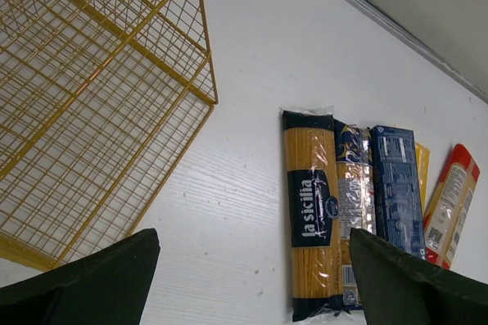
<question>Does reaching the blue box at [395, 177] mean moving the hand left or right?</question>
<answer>right</answer>
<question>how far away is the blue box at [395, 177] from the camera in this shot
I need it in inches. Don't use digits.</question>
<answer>nineteen inches</answer>
